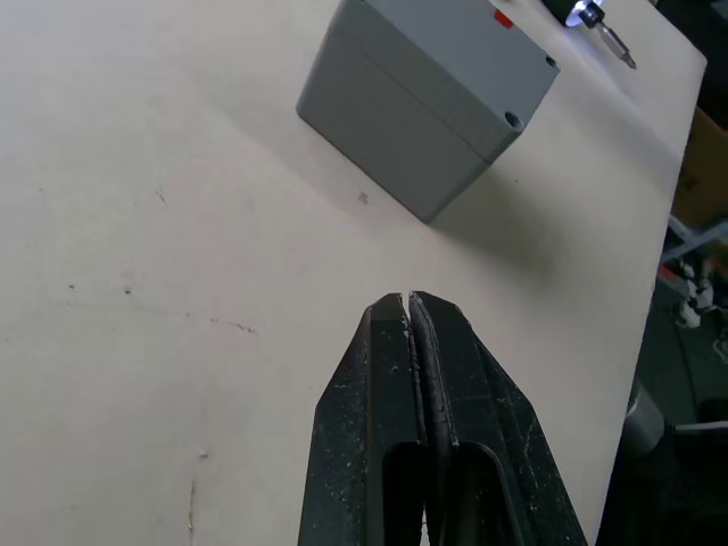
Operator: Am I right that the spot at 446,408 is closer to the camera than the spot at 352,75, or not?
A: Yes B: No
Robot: A
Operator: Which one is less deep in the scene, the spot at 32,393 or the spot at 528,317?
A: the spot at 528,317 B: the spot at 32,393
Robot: B
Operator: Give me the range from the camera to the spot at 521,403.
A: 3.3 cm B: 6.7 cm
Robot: B
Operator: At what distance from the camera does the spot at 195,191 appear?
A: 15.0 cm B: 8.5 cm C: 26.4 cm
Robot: A
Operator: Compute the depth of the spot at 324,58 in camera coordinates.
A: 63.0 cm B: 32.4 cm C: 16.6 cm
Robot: C
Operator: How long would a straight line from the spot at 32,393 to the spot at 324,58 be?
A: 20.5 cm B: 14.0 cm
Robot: B
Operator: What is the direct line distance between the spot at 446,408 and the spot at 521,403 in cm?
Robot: 1.3 cm
